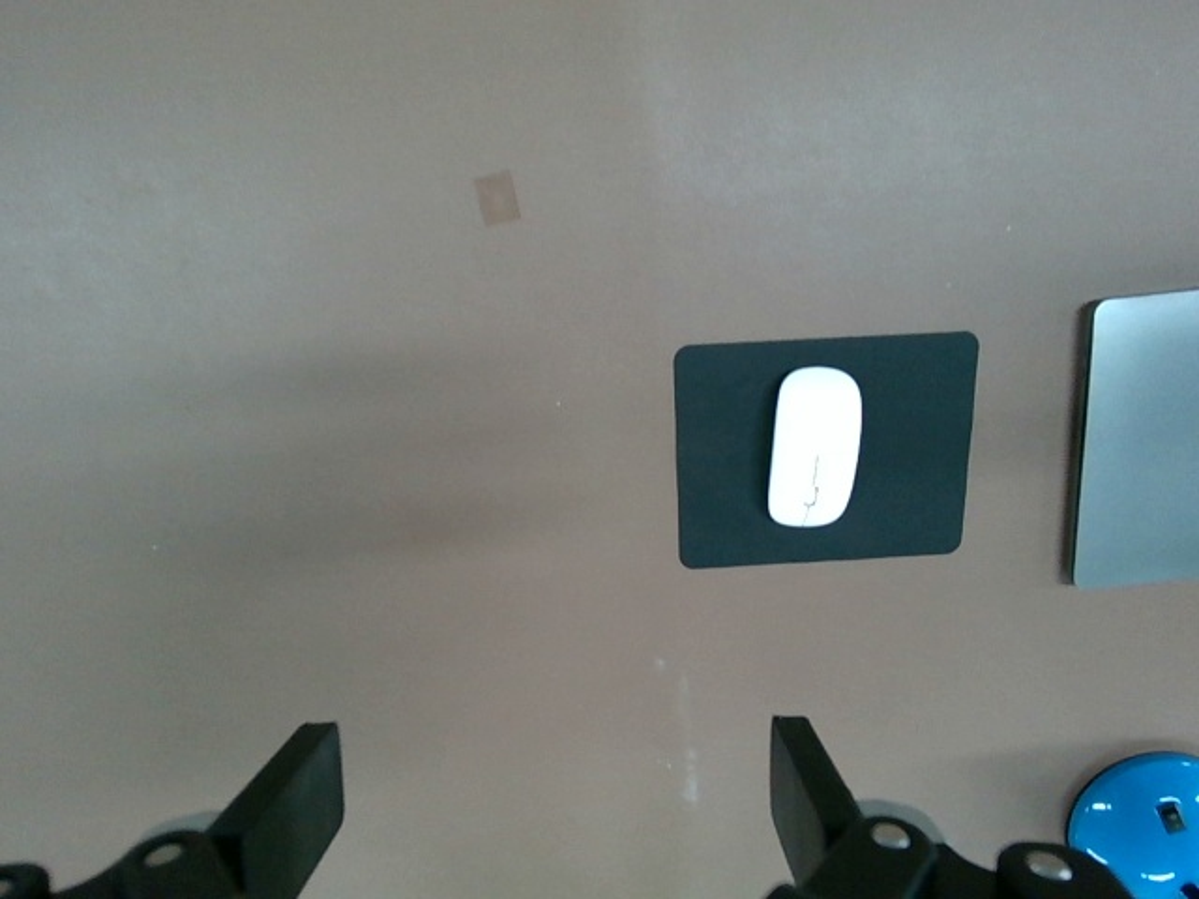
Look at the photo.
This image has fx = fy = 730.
(1) How far does the white oval mouse at x=817, y=416 lie from the point of view of this shot? Round it.
Solution: 48 centimeters.
(2) Edge to edge, how wide is the white oval mouse at x=817, y=416? Round it.
Solution: 6 centimeters.
(3) Need the white oval mouse at x=817, y=416's length. Round it.
Solution: 11 centimeters.
